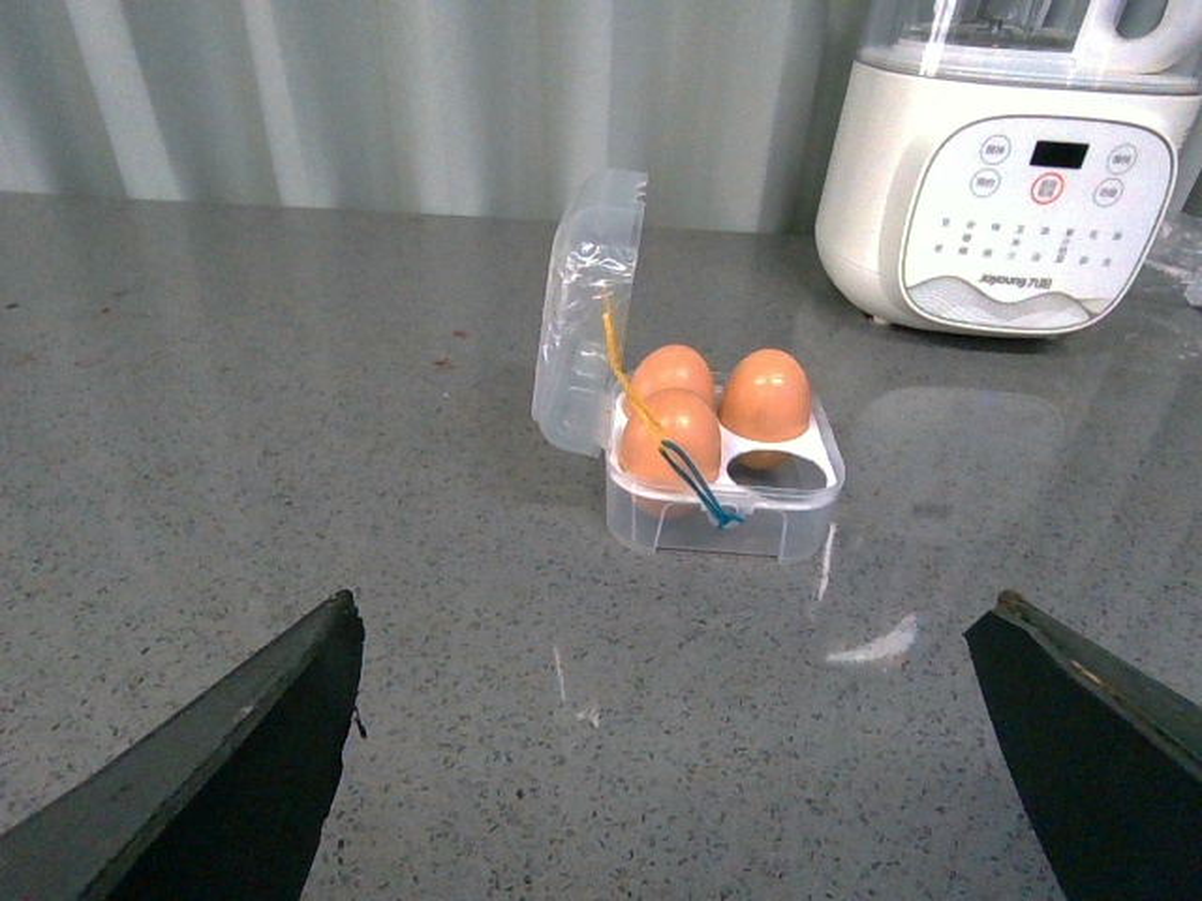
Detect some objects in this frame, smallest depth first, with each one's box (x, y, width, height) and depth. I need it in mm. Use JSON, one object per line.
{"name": "clear plastic egg carton", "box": [607, 392, 238, 171], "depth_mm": 297}
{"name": "brown egg", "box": [618, 389, 103, 101], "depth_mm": 297}
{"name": "brown egg", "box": [719, 349, 92, 120], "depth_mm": 325}
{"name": "brown egg", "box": [631, 344, 85, 63], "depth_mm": 335}
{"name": "white kitchen blender", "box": [815, 0, 387, 336], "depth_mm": 440}

